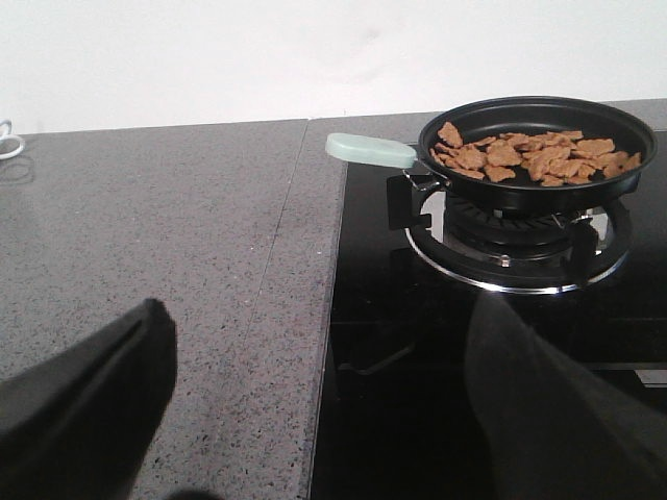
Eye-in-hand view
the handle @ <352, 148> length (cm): 6.3
